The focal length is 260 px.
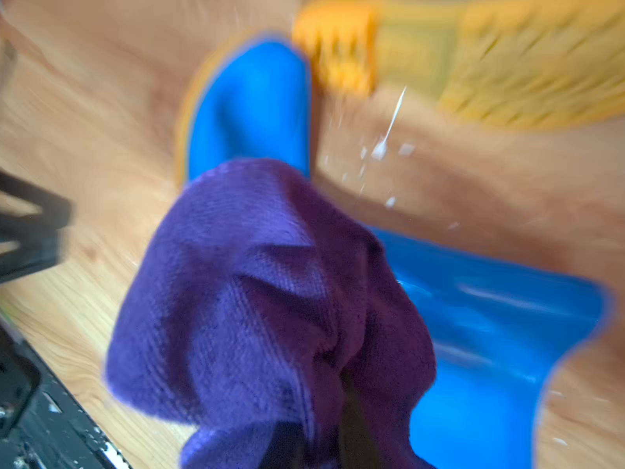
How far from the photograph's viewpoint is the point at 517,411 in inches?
6.75

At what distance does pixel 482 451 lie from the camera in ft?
0.57

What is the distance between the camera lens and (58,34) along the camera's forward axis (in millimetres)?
337

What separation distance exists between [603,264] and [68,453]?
1.579 ft

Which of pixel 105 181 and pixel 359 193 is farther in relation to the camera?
pixel 105 181

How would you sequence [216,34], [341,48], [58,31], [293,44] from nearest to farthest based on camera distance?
1. [341,48]
2. [293,44]
3. [216,34]
4. [58,31]

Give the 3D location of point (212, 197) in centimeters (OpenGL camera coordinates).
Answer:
(-2.9, 1.0, -7.8)

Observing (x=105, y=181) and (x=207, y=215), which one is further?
(x=105, y=181)

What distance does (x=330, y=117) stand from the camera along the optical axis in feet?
0.75

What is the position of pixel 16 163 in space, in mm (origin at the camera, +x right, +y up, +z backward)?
(-360, 81, -334)

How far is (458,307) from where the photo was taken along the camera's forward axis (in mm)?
182

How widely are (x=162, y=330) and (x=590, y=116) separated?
268 mm

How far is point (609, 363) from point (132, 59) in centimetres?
49.1

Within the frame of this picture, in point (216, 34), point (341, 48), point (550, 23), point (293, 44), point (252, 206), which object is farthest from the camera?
point (216, 34)

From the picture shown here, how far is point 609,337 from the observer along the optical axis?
163mm

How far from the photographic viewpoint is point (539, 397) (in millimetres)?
170

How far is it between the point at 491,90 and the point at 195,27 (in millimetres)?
288

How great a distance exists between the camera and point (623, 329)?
16.2cm

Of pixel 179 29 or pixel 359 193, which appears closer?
pixel 359 193

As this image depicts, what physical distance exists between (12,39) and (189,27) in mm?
279

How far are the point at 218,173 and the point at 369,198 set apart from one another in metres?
0.15

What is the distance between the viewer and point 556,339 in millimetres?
166

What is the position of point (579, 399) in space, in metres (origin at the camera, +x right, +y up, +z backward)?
(0.174, -0.100, -0.165)
